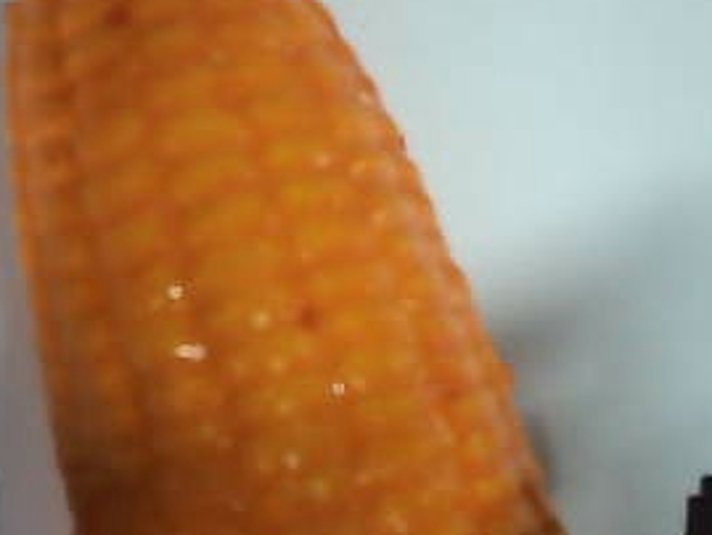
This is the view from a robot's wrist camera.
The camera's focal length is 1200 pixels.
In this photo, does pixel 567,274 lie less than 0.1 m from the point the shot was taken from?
no

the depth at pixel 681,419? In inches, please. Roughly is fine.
7 in

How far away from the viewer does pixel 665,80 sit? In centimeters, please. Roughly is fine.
17 cm

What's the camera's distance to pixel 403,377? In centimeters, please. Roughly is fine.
11 cm

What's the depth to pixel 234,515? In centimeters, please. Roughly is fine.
11 cm

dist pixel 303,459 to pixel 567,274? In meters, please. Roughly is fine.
0.07 m

